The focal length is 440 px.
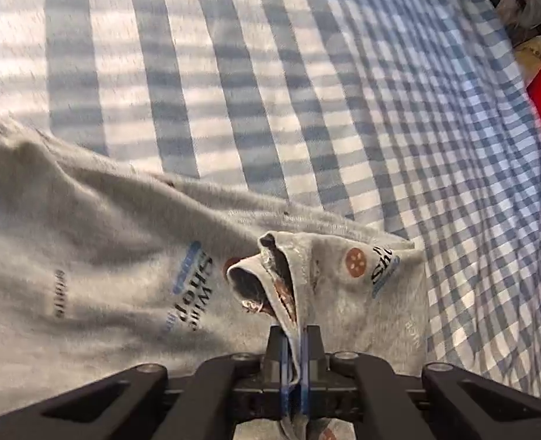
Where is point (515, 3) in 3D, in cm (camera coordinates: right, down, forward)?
(56.1, -51.1, 80.3)

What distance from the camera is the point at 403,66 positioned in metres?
0.45

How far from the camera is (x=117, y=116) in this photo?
0.24 m

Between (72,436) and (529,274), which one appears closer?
(72,436)

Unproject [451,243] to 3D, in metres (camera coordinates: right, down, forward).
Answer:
(0.178, 0.023, 0.403)

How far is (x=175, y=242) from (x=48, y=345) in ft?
0.29

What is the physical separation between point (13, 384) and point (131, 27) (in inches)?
9.09

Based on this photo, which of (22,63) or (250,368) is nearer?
(250,368)

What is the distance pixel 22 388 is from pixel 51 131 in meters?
0.14

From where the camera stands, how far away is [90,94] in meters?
0.24

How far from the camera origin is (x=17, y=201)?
191 mm

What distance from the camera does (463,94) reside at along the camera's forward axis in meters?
0.53

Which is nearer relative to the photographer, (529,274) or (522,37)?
(529,274)

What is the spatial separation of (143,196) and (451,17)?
0.59 metres

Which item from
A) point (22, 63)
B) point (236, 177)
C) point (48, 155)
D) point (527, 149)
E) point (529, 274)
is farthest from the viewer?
point (527, 149)

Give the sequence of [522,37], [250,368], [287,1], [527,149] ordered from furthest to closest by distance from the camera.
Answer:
[522,37]
[527,149]
[287,1]
[250,368]

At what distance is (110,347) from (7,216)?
0.275 feet

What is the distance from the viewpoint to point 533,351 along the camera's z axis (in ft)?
1.51

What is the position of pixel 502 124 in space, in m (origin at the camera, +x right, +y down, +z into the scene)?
(0.354, -0.150, 0.591)

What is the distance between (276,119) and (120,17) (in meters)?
0.14

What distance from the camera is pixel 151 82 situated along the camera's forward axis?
264mm

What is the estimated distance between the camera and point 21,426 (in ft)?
0.21

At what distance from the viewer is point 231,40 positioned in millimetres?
316
